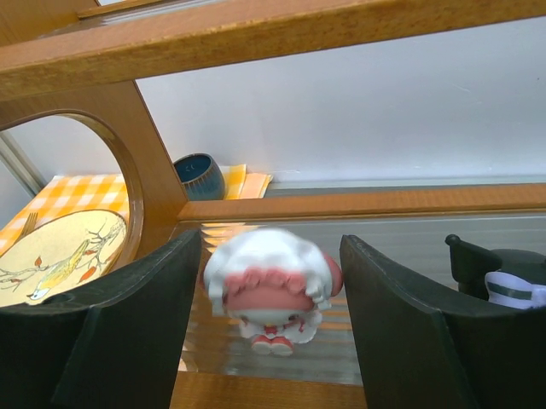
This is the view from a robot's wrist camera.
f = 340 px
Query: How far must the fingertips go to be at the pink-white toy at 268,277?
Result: 2.5 cm
